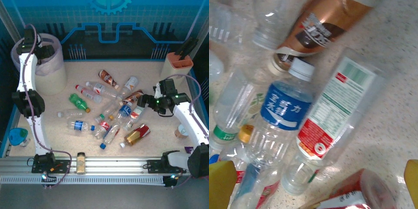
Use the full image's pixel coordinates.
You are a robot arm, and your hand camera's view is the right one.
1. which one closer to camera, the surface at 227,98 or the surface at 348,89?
The surface at 348,89
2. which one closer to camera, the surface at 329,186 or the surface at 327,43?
The surface at 327,43
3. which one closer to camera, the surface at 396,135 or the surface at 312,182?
The surface at 396,135
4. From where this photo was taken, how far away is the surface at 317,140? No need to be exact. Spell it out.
Nineteen centimetres
